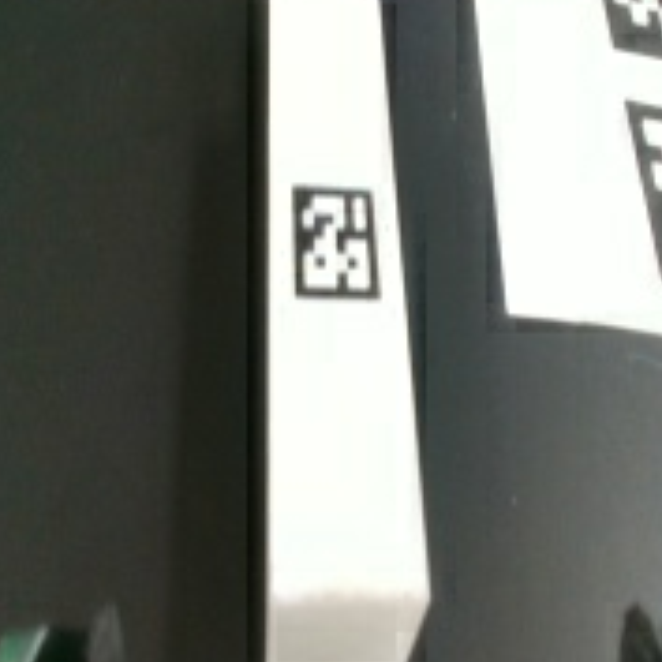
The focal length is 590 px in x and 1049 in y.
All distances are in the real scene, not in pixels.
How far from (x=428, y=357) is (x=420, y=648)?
47 mm

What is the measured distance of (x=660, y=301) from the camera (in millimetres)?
179

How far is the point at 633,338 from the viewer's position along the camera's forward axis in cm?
17.4

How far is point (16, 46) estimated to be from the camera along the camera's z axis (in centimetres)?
18.7

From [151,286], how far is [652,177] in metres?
0.162

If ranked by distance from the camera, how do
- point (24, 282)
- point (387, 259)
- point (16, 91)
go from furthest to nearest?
point (16, 91) > point (24, 282) > point (387, 259)

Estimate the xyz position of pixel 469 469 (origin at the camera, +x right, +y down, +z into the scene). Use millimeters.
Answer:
(36, 20, 154)

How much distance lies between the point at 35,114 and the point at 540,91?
0.163 metres

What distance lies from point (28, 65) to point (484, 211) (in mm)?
143

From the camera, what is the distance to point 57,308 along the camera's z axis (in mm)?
157

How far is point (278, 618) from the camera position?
11.0 cm

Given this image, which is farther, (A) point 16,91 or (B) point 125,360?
(A) point 16,91

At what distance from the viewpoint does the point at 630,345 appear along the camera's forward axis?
17.3 cm

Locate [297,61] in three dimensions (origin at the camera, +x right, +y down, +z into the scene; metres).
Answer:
(-0.009, -0.039, 0.153)

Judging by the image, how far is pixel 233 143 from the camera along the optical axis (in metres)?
0.183

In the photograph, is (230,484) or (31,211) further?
(31,211)

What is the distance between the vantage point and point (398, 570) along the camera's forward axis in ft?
0.361

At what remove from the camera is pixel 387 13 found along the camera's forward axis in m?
0.211

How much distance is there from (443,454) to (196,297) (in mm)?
71

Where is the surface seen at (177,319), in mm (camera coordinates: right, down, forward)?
(-41, -2, 160)

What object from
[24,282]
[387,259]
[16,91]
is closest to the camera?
[387,259]

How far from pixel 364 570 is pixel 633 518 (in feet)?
0.282

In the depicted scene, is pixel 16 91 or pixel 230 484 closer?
pixel 230 484
